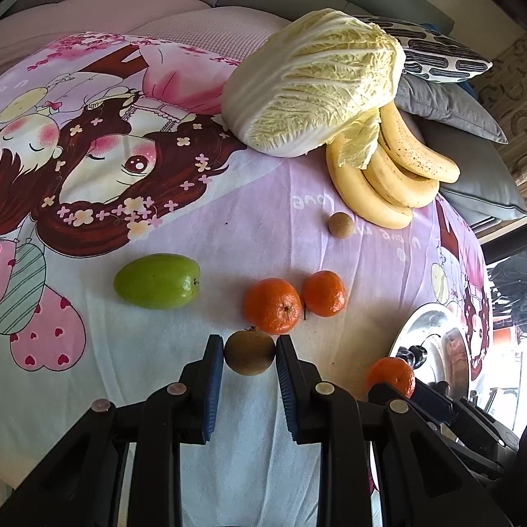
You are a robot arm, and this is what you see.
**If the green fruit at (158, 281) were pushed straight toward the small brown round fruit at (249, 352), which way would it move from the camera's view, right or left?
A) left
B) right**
B

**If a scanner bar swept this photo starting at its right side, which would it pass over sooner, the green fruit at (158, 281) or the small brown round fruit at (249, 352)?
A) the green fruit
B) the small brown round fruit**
B

